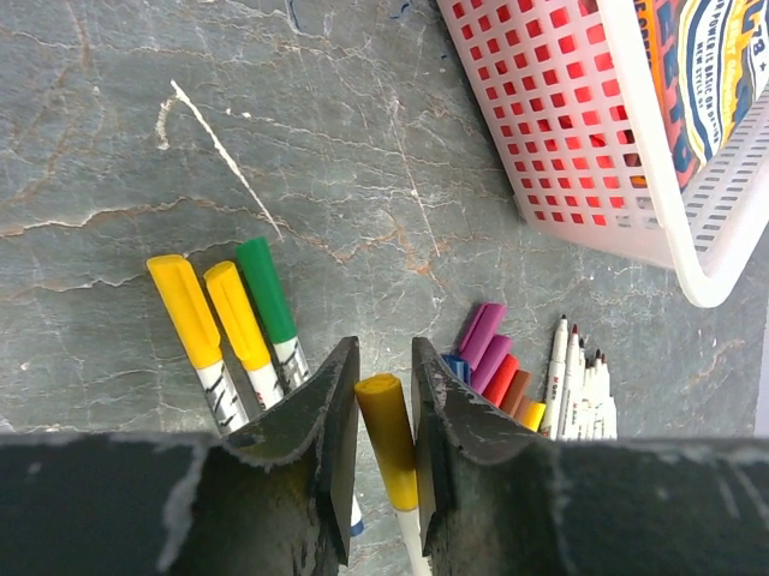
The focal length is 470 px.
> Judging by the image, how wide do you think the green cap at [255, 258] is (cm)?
1.1 cm
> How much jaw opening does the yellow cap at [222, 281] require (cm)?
1.1 cm
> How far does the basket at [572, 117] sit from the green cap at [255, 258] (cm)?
14.7 cm
